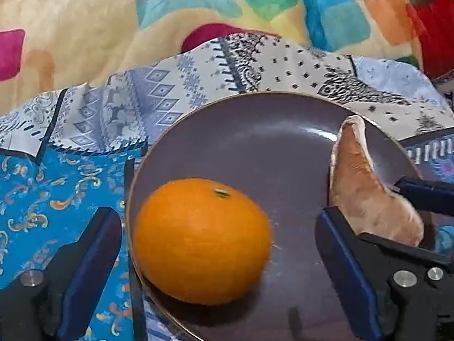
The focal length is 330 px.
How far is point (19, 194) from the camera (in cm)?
20.1
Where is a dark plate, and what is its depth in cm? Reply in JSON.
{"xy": [264, 145], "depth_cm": 23.6}
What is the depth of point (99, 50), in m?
0.386
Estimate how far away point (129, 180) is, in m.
0.220
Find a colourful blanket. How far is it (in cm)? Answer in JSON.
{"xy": [38, 12], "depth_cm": 41.1}
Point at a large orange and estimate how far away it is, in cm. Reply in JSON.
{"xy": [202, 239], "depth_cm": 12.9}
